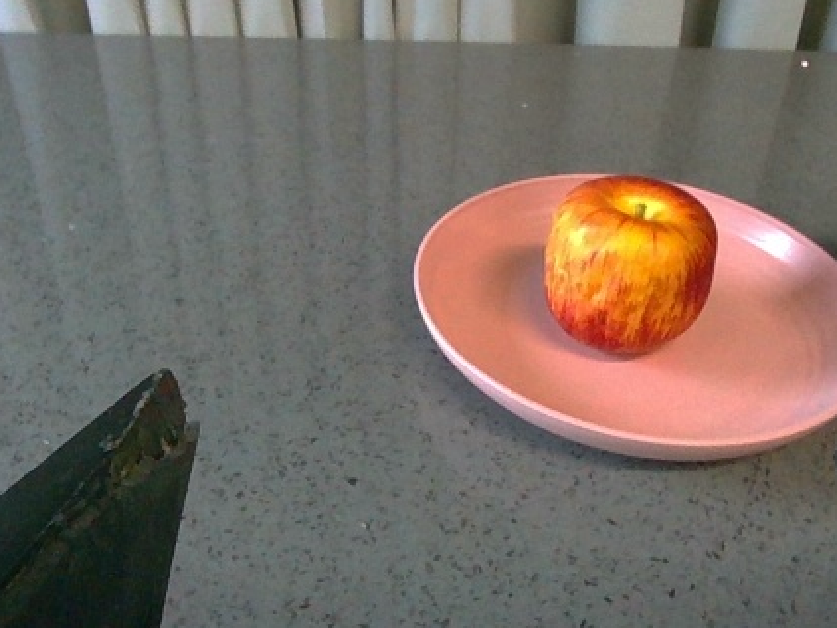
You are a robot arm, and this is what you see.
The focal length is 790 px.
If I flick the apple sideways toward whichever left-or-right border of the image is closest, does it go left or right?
Right

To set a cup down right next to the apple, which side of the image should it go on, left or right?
Right

